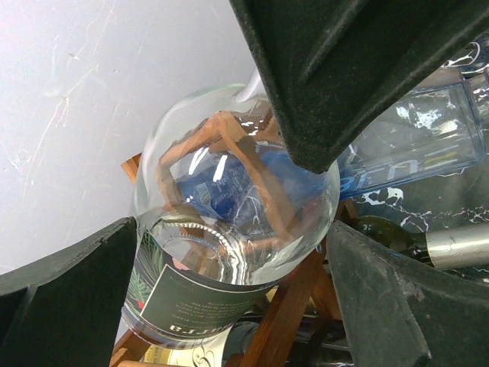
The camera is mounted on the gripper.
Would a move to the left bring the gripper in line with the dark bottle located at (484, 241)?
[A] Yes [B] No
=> [B]
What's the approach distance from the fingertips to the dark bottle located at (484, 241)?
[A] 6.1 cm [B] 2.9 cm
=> [B]
